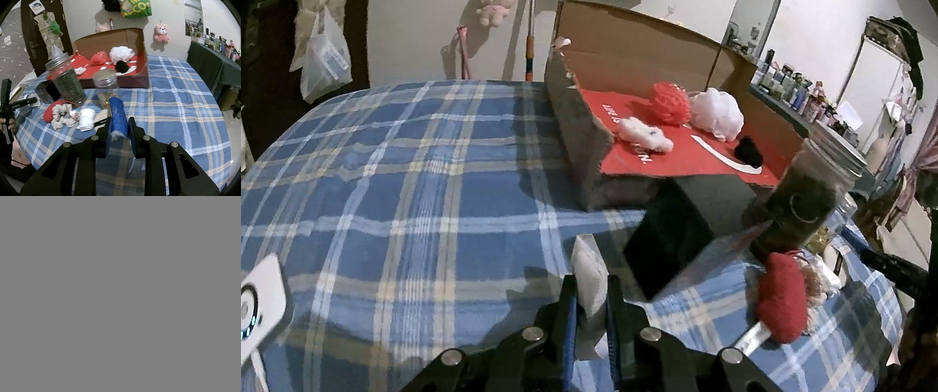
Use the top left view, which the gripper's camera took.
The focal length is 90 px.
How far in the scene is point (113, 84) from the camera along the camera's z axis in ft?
0.496

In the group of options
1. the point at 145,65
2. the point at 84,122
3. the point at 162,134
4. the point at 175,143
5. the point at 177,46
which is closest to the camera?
the point at 175,143

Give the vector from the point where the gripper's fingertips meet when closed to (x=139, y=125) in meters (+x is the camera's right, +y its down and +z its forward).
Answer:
(0.032, 0.014, 0.024)

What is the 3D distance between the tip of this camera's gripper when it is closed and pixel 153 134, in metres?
0.060

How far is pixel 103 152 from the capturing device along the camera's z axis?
0.065 metres

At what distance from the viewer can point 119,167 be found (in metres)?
0.105

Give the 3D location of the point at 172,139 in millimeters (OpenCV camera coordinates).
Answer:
(85, 69, 120)

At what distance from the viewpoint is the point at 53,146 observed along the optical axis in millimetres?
134

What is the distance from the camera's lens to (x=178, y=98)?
0.180 metres

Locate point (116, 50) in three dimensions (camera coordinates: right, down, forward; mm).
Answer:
(-14, -176, 330)

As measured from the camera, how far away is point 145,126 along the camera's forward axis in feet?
0.486

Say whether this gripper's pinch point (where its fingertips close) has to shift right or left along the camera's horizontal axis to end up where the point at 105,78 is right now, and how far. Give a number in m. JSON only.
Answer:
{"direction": "left", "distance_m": 0.024}

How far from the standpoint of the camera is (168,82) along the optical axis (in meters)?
0.229

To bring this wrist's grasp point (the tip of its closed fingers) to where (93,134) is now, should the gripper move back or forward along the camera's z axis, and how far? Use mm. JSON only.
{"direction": "forward", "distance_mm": 24}

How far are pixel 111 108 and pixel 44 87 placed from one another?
0.211 metres

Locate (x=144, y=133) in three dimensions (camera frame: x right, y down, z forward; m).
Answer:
(0.025, 0.038, 0.086)

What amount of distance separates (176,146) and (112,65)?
35.2 cm

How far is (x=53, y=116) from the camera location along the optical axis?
0.165 metres

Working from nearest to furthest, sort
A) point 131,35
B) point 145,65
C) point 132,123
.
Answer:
point 132,123, point 145,65, point 131,35

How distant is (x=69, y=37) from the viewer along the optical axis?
1192 mm

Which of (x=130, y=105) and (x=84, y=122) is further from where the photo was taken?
(x=130, y=105)

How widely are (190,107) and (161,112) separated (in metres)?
0.074

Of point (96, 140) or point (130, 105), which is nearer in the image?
point (96, 140)

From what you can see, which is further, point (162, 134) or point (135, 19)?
point (135, 19)

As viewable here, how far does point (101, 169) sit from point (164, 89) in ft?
0.704

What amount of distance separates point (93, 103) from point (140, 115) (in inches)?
4.39

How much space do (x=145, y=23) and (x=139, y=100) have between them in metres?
1.136
